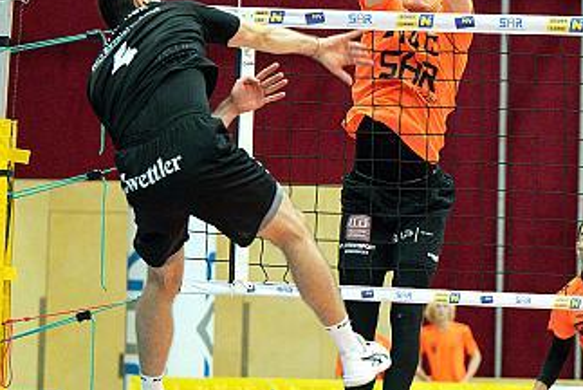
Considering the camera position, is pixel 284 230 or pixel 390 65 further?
pixel 390 65

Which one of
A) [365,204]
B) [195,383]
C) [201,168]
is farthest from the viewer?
[195,383]

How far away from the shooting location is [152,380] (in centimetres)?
1536

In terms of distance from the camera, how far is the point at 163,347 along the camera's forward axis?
15.2m

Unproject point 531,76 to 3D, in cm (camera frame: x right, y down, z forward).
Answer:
(235, -116, 3277)

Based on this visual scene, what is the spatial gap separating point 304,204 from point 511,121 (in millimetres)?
2280

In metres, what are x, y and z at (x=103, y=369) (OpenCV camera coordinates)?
(-1.86, 1.73, 33.31)

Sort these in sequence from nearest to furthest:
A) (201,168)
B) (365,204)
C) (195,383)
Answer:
(201,168)
(365,204)
(195,383)

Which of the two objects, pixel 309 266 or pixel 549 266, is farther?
pixel 549 266

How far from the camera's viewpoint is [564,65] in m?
32.9

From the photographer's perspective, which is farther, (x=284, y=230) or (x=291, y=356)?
(x=291, y=356)

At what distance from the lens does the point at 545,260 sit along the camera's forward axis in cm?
3229

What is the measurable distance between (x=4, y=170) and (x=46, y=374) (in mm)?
20323

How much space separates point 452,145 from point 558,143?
1045 millimetres

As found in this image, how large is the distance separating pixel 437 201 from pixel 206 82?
2.60m

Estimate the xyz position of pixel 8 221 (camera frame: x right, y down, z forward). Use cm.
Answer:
(-113, 10, 1348)

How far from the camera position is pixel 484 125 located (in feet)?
109

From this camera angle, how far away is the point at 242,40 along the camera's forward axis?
46.2ft

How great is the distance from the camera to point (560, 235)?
32396 millimetres

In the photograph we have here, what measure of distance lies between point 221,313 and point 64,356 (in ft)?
5.44

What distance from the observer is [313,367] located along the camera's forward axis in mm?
32791

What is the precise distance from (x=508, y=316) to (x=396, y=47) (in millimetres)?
16643

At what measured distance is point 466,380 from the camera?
101ft
